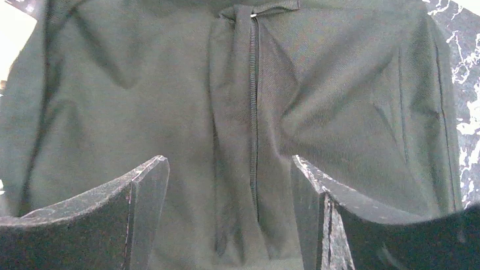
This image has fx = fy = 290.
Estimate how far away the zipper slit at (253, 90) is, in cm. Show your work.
Physical size: about 15.0 cm
Edge pixels: (253, 18), (254, 205)
Size in the image = sqrt((254 - 253)^2 + (205 - 18)^2) = 187 px
Depth = focal length * physical size / size in the image = 290 * 15.0 / 187 = 23.3 cm
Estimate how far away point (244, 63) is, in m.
0.229
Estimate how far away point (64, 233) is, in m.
0.062
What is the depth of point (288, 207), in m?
0.208
